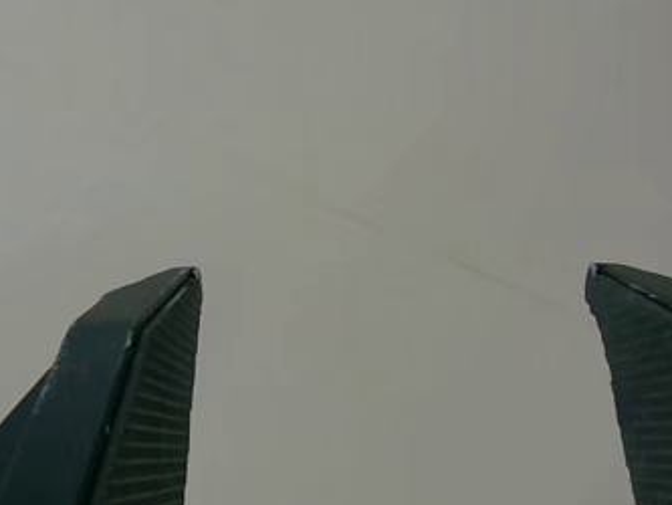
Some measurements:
**What is the distance between point (178,134) and point (327,180), measured point to point (cm)? Just the number.**
7.4

**what is distance of point (162,382) to the camera
Use cm. Just the number.**
7.9

**Give the depth of point (116,295) relative to the camera. Use cm. Just the number.**
8.8

**Estimate how far from the lens point (146,326) is. Use cm. Just the number.**
7.8

**So is point (178,134) further from the camera than 50 centimeters, would you say?**
No.

